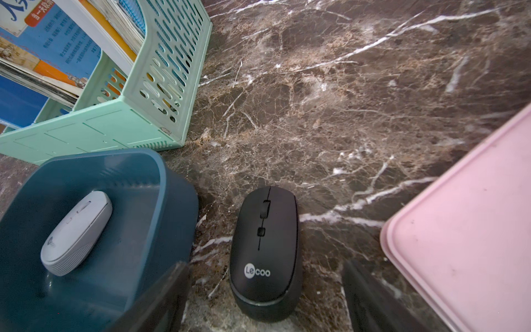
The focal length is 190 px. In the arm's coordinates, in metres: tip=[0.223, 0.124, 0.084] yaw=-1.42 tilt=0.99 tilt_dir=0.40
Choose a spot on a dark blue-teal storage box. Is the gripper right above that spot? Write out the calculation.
Dark blue-teal storage box: at (160, 172)
Going straight down, the gripper lands at: (286, 272)
Gap right in the image ≈ -0.096 m
Gap up in the image ≈ 0.069 m
Image right, in the arm's axes = (cos(yaw), sin(yaw)) = (cos(-1.42), sin(-1.42)) = (0.150, -0.989)
Image up, in the arm's axes = (-sin(yaw), cos(yaw)) = (0.989, 0.150)
Move = gap right × image right + gap up × image up = -0.096 × (0.150, -0.989) + 0.069 × (0.989, 0.150) = (0.054, 0.105) m
Goal = tip + move = (0.223, 0.124) + (0.054, 0.105) = (0.277, 0.229) m
Distance to move = √(0.054² + 0.105²) = 0.118 m
Lined up (within 0.02 m)? 0.118 ≥ 0.02, so no
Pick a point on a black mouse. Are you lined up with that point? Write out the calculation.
Black mouse: at (265, 252)
Going straight down, the gripper lands at: (286, 272)
Gap right in the image ≈ -0.014 m
Gap up in the image ≈ 0.012 m
Image right, in the arm's axes = (cos(yaw), sin(yaw)) = (cos(-1.42), sin(-1.42)) = (0.150, -0.989)
Image up, in the arm's axes = (-sin(yaw), cos(yaw)) = (0.989, 0.150)
Move = gap right × image right + gap up × image up = -0.014 × (0.150, -0.989) + 0.012 × (0.989, 0.150) = (0.010, 0.016) m
Goal = tip + move = (0.223, 0.124) + (0.010, 0.016) = (0.233, 0.140) m
Distance to move = √(0.010² + 0.016²) = 0.019 m
Lined up (within 0.02 m)? 0.019 < 0.02, so yes
